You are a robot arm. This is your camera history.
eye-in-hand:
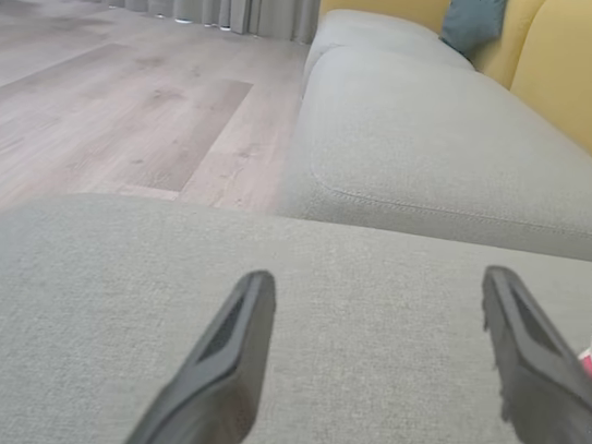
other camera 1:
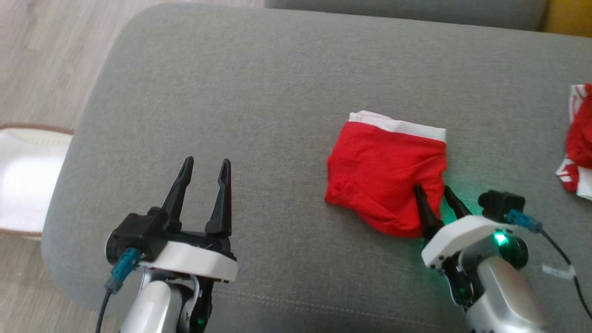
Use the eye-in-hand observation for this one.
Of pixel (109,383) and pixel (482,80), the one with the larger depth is pixel (482,80).
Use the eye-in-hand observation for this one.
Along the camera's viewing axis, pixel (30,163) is 1.4m out.
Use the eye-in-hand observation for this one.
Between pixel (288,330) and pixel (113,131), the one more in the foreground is pixel (288,330).
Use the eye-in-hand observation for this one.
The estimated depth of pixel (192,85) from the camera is 2.3m.
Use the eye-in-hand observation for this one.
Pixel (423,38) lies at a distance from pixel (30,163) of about 1.4m.
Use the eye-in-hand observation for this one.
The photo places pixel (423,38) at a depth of 2.0m.
